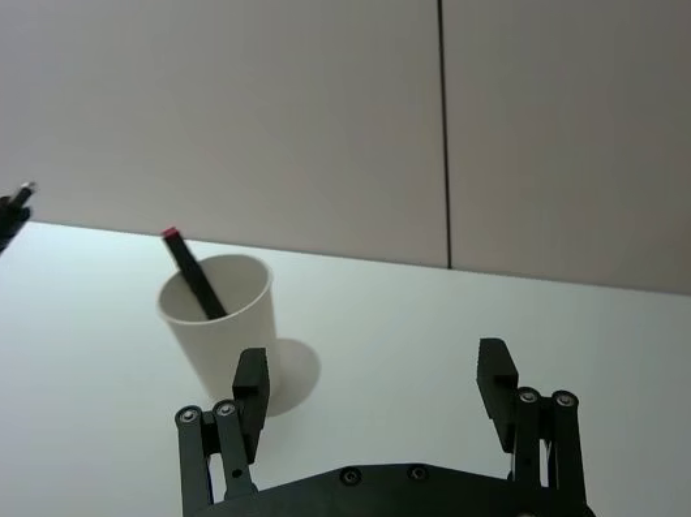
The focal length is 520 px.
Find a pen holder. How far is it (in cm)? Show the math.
Location: (214, 344)
Edges: (173, 331), (274, 323)
Size in the image = sqrt((274 - 173)^2 + (331 - 323)^2) = 101 px
True size ≈ 7.4 cm
Distance = focal length * true size / size in the image = 520 * 7.4 / 101 = 38.1 cm
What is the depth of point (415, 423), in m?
0.408
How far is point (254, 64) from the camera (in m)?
0.518
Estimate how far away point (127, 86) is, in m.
0.584
